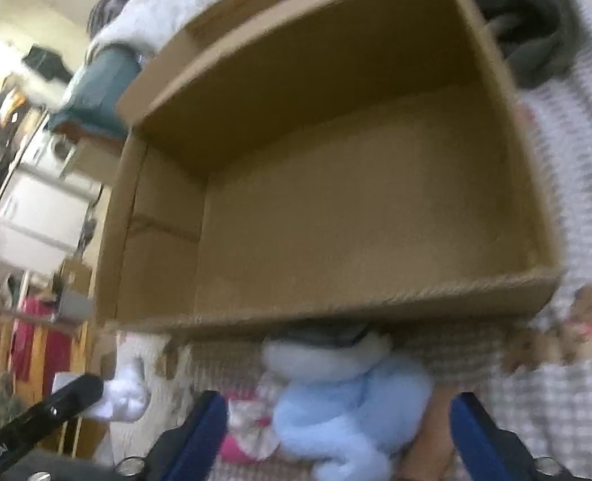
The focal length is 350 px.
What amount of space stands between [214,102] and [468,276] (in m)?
0.229

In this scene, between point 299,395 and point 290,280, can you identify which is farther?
point 290,280

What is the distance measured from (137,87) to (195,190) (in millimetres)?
130

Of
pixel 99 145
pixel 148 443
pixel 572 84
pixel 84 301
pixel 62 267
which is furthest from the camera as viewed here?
pixel 62 267

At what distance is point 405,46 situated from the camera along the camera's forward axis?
20.1 cm

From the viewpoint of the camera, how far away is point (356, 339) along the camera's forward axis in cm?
15.5

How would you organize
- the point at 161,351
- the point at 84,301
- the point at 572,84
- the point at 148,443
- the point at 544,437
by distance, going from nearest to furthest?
the point at 544,437 < the point at 572,84 < the point at 148,443 < the point at 161,351 < the point at 84,301

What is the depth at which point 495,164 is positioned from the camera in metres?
0.192

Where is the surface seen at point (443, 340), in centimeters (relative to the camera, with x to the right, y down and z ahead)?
(7.9, 5.3, 17.0)

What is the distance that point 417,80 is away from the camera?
0.231m

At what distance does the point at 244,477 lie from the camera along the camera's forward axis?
0.185m

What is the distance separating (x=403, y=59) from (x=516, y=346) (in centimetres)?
19.9

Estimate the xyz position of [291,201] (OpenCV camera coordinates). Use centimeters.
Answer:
(-0.4, -3.2, 28.0)

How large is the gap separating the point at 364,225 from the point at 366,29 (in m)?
0.135

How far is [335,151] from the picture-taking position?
271 millimetres

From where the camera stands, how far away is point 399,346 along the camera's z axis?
0.603ft

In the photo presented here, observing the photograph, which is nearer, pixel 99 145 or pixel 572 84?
pixel 572 84

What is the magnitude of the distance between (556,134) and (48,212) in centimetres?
296.2

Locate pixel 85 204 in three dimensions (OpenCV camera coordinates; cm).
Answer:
(-180.5, -38.6, 257.9)

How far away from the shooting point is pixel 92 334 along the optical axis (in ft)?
4.520

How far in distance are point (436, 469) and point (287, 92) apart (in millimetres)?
267

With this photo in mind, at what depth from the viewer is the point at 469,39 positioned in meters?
0.175

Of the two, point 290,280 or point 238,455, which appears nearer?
point 238,455
